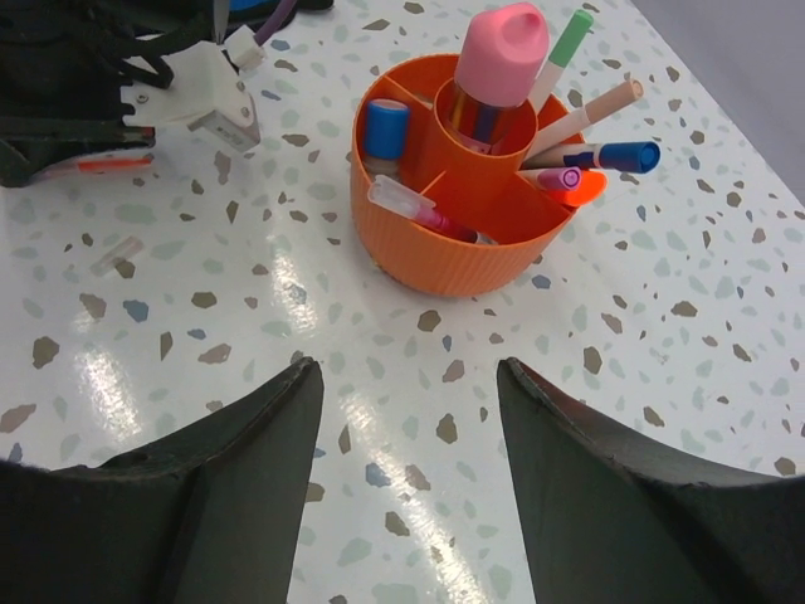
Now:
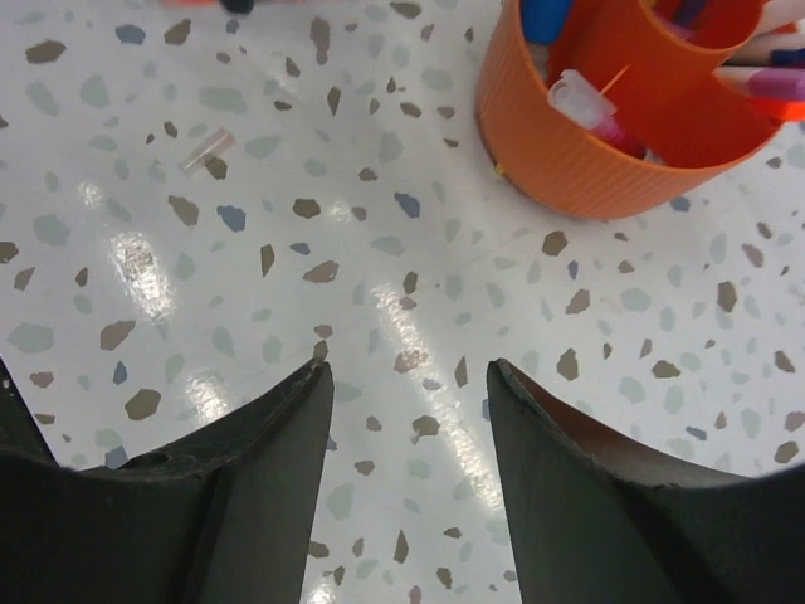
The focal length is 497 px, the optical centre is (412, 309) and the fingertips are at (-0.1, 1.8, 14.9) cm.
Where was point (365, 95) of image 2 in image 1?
[259, 206]
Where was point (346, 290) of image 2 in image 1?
[237, 368]
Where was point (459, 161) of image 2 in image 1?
[341, 256]
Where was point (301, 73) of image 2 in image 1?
[204, 191]
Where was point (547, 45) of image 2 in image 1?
[393, 160]
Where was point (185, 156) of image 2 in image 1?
[97, 260]
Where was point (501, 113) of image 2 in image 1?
[360, 213]
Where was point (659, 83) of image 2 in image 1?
[471, 183]
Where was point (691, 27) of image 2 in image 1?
[488, 142]
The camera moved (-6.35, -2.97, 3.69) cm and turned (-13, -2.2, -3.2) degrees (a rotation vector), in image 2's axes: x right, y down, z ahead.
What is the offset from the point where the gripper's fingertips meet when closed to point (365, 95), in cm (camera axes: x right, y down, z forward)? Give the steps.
In image 1: (259, 206)
Lens distortion: small
Without the rotation = (259, 206) rotated by (13, 2.2, 3.2) degrees = (278, 74)
Disparity in x = 278 - 365 = -87 px
Pixels from centre = 278 - 412 = -134 px
Depth = (focal length * move right - pixels from centre * move ahead) / disparity = (497 * (-6.35) - (-134) * 3.69) / (-87) = (-3155.95 - (-494.46)) / (-87) = -2661.49 / (-87) = 30.6 cm
Right of the camera = (x - centre x) * depth / focal length = (365 - 412) * 30.6 / 497 = -2.9 cm
Down from the camera = (y - centre y) * depth / focal length = (95 - 309) * 30.6 / 497 = -13.2 cm
From the fingertips = (right, down, depth) - fingertips = (-2.9, -13.2, 30.6) - (-0.1, 1.8, 14.9) = (-2.8, -15.0, 15.7) cm
Is that point where the fingertips would close? no
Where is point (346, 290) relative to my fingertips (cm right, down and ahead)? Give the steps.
In image 1: (237, 368)
Lens distortion: small
Without the rotation = (237, 368) rotated by (13, 2.2, 3.2) degrees = (258, 246)
Disparity in x = 258 - 346 = -88 px
Pixels from centre = 258 - 412 = -154 px
Depth = (focal length * move right - pixels from centre * move ahead) / disparity = (497 * (-6.35) - (-154) * 3.69) / (-88) = (-3155.95 - (-568.26)) / (-88) = -2587.69 / (-88) = 29.4 cm
Right of the camera = (x - centre x) * depth / focal length = (346 - 412) * 29.4 / 497 = -3.9 cm
Down from the camera = (y - centre y) * depth / focal length = (290 - 309) * 29.4 / 497 = -1.1 cm
From the fingertips = (right, down, depth) - fingertips = (-3.9, -1.1, 29.4) - (-0.1, 1.8, 14.9) = (-3.8, -2.9, 14.5) cm
Is that point where the fingertips would close? no
